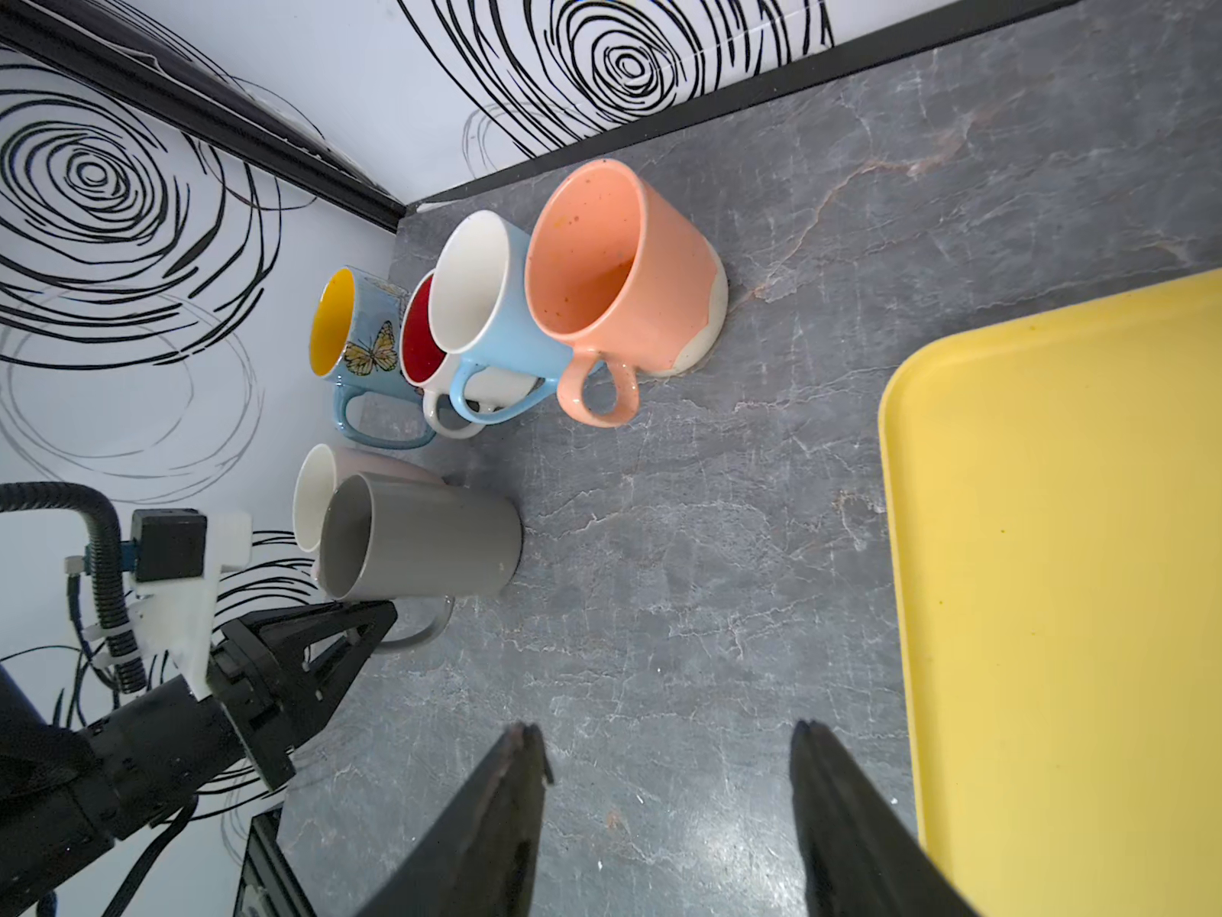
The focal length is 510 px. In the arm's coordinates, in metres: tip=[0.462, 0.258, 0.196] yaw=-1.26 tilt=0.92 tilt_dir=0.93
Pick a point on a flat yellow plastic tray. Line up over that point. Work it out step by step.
Flat yellow plastic tray: at (1139, 556)
Where the gripper would land: (900, 648)
Offset right in the picture: about 0.088 m
Offset up in the picture: about 0.036 m
Picture right, in the arm's axes = (cos(yaw), sin(yaw)) = (cos(-1.26), sin(-1.26)) = (0.306, -0.952)
Picture up, in the arm's axes = (-sin(yaw), cos(yaw)) = (0.952, 0.306)
Move = offset right * picture right + offset up * picture up = 0.088 * (0.306, -0.952) + 0.036 * (0.952, 0.306) = (0.061, -0.073) m
Goal = tip + move = (0.462, 0.258) + (0.061, -0.073) = (0.523, 0.185) m
Distance to move = sqrt(0.061^2 + (-0.073)^2) = 0.095 m
Lined up already (within 0.02 m)? 0.095 >= 0.02, so no
